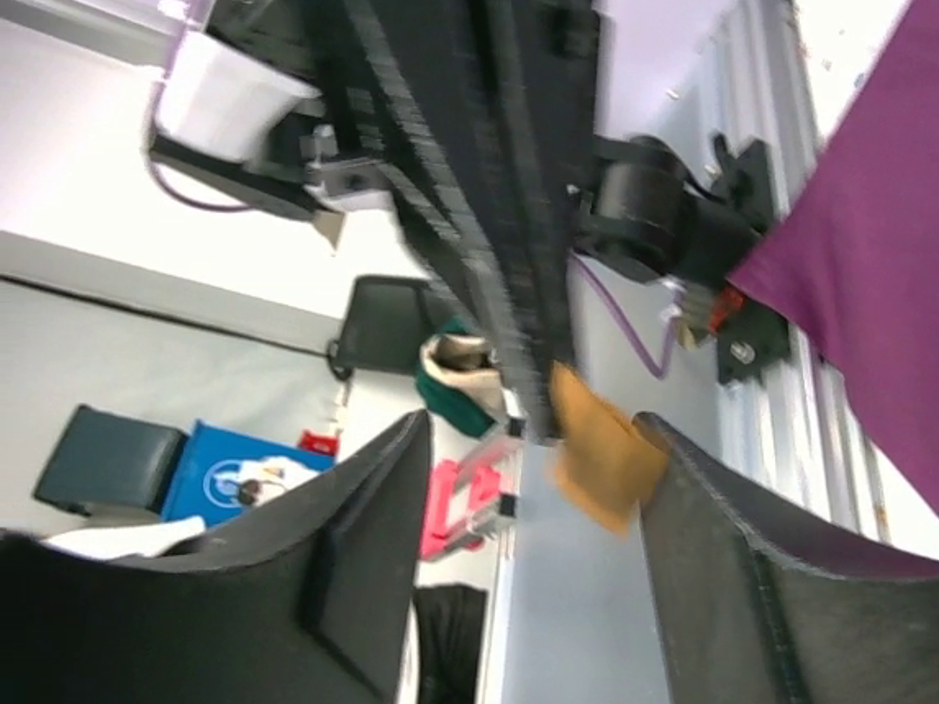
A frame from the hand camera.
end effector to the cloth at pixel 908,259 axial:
18.3 cm
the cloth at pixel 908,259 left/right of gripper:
right
